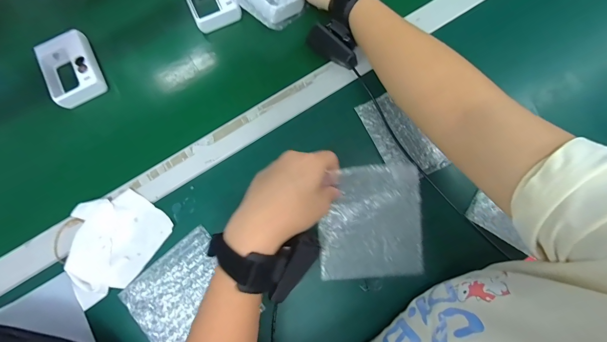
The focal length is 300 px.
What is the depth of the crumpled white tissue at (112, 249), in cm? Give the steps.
Edges: (64, 271), (165, 212)
Physical size: about 14.1 cm
Apparent size = sqrt((165 - 64)^2 + (271 - 212)^2) = 117 px
Depth = focal length * physical size / apparent size = 300 * 14.1 / 117 = 36.2 cm
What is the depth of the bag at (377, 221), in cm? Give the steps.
Edges: (371, 165), (371, 278)
Physical size: about 12.9 cm
Apparent size = 278 - 165 = 113 px
Depth = focal length * physical size / apparent size = 300 * 12.9 / 113 = 34.2 cm
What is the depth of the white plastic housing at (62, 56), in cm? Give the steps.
Edges: (55, 36), (84, 103)
Physical size: about 10.2 cm
Apparent size = sqrt((84 - 55)^2 + (103 - 36)^2) = 73 px
Depth = focal length * physical size / apparent size = 300 * 10.2 / 73 = 41.9 cm
